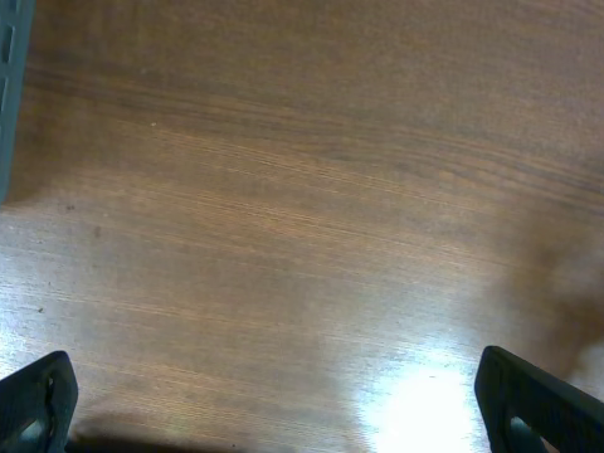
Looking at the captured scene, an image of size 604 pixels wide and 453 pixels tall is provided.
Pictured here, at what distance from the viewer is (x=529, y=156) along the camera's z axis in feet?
1.304

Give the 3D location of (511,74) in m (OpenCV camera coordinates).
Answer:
(0.193, -0.140, 0.385)

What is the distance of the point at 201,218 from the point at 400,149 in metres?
0.193

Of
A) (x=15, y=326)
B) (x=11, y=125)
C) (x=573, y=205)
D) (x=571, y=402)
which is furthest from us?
(x=573, y=205)

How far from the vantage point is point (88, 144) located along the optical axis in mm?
349

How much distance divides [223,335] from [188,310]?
0.135ft

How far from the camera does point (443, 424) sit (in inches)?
16.70

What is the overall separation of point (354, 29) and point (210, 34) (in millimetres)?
126

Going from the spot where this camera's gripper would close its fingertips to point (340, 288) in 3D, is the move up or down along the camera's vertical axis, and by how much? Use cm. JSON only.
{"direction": "down", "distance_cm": 2.5}

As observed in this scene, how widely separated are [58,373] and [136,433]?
36.4cm

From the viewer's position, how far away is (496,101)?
15.23 inches

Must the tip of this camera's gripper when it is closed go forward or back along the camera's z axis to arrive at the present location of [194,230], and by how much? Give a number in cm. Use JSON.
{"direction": "forward", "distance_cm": 27.5}

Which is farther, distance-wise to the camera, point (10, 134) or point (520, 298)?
point (520, 298)

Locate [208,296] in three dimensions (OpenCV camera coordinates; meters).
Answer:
(-0.088, 0.065, 0.379)

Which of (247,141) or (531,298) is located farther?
(531,298)

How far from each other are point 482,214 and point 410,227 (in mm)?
71

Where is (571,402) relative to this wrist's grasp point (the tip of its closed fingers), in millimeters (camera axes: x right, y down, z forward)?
(52, -4, -24)

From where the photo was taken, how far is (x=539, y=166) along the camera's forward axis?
1.312 ft

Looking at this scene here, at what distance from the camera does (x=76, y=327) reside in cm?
36.8

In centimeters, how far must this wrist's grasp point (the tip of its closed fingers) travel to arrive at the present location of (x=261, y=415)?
34.3

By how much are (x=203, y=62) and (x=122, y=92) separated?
75 millimetres

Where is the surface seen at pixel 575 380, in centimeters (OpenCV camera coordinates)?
(28.3, 16.0, 43.5)

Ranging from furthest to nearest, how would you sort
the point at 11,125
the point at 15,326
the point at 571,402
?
the point at 15,326, the point at 11,125, the point at 571,402

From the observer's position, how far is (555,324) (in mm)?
424

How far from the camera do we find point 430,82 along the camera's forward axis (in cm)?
37.8

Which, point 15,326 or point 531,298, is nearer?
point 15,326

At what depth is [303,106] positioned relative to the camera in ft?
1.204
